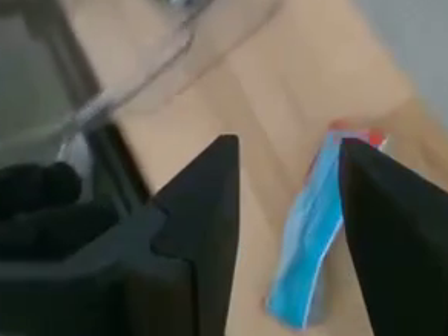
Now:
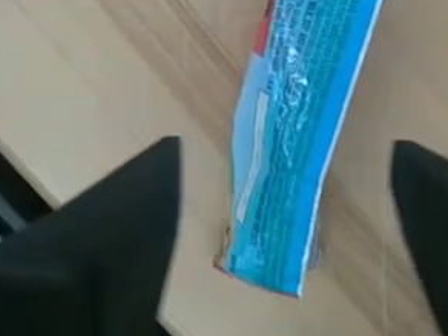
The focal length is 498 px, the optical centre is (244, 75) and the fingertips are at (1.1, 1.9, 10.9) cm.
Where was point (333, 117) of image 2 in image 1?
[332, 225]
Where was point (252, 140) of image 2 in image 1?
[291, 238]
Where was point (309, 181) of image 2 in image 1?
[314, 260]
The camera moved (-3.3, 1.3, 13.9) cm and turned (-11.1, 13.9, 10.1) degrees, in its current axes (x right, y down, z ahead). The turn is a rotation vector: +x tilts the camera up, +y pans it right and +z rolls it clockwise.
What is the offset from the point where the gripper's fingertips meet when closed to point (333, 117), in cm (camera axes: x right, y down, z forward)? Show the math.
Match in image 1: (332, 225)
Lens distortion: small
With the camera's turn undone = (332, 225) rotated by (11.1, -13.9, -10.1) degrees = (225, 116)
Disparity in x = 225 - 333 = -108 px
Pixels from centre = 225 - 244 = -19 px
Depth = (focal length * move right - pixels from centre * move ahead) / disparity = (498 * (-3.3) - (-19) * 13.9) / (-108) = (-1643.4 - (-264.1)) / (-108) = -1379.3 / (-108) = 12.8 cm
Right of the camera = (x - centre x) * depth / focal length = (333 - 244) * 12.8 / 498 = 2.3 cm
Down from the camera = (y - centre y) * depth / focal length = (117 - 75) * 12.8 / 498 = 1.1 cm
From the fingertips = (right, down, depth) - fingertips = (2.3, 1.1, 12.8) - (1.1, 1.9, 10.9) = (1.2, -0.8, 1.9) cm
Between the fingers? no
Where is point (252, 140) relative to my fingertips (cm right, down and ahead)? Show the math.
Match in image 1: (291, 238)
Lens distortion: small
With the camera's turn undone = (291, 238) rotated by (11.1, -13.9, -10.1) degrees = (189, 137)
Disparity in x = 189 - 252 = -63 px
Pixels from centre = 189 - 244 = -55 px
Depth = (focal length * move right - pixels from centre * move ahead) / disparity = (498 * (-3.3) - (-55) * 13.9) / (-63) = (-1643.4 - (-764.5)) / (-63) = -878.9 / (-63) = 14.0 cm
Right of the camera = (x - centre x) * depth / focal length = (252 - 244) * 14.0 / 498 = 0.2 cm
Down from the camera = (y - centre y) * depth / focal length = (140 - 75) * 14.0 / 498 = 1.8 cm
From the fingertips = (right, down, depth) - fingertips = (0.2, 1.8, 14.0) - (1.1, 1.9, 10.9) = (-0.9, -0.1, 3.1) cm
Between the fingers? no
